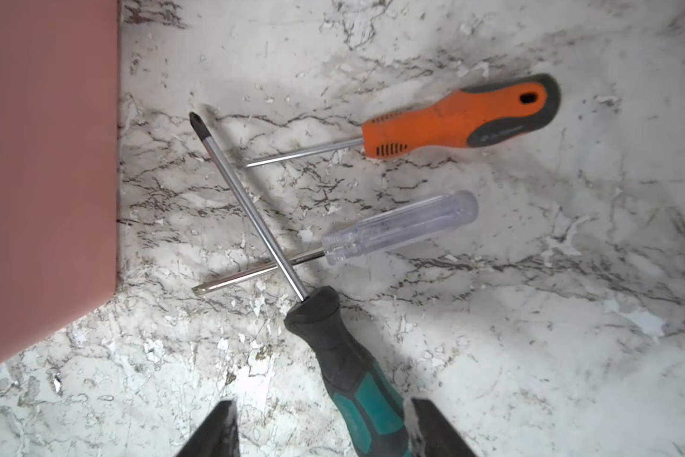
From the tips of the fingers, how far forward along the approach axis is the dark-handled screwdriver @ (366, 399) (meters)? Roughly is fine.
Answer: 0.03 m
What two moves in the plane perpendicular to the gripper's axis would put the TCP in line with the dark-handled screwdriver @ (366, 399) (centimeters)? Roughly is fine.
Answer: 2 cm to the right, then 3 cm down
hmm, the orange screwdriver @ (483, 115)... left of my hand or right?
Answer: right
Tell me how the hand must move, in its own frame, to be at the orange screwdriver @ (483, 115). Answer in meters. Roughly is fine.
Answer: 0.07 m to the right, then 0.07 m up, then 0.08 m forward
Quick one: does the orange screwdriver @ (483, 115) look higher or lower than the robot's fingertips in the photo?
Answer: higher
